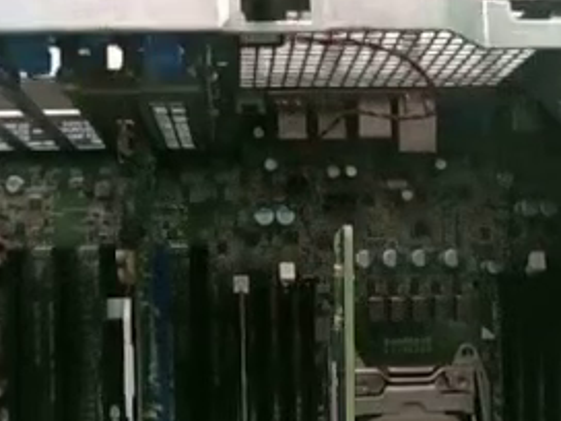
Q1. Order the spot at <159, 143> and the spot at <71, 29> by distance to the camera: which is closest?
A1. spot at <71, 29>

